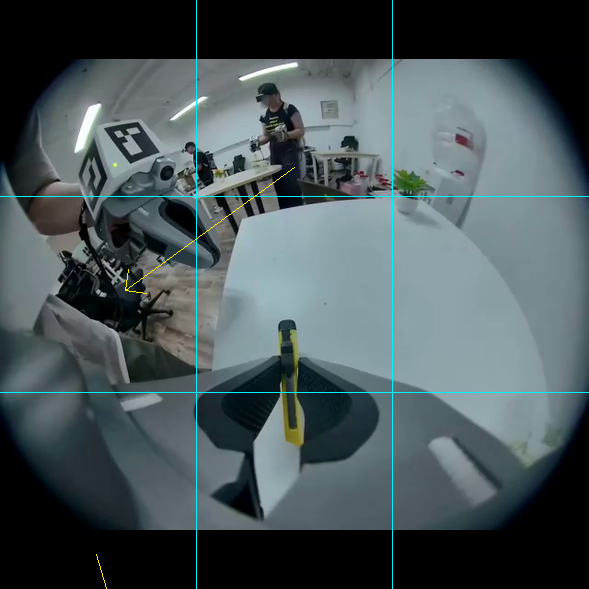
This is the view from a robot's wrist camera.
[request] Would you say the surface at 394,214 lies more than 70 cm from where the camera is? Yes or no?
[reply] No
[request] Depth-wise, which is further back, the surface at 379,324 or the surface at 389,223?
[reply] The surface at 389,223, I'd say.
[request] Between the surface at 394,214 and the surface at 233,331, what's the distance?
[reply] Close to 43.3 cm.
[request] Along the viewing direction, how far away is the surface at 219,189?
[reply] Depth: 91.4 cm.
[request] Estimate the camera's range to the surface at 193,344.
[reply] Maybe 103.8 cm.
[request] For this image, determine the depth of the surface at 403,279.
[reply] Depth: 17.5 cm.
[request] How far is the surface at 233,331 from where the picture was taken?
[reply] I'd estimate 16.8 cm.
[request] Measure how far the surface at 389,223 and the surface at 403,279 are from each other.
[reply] I'd say 17.0 cm.
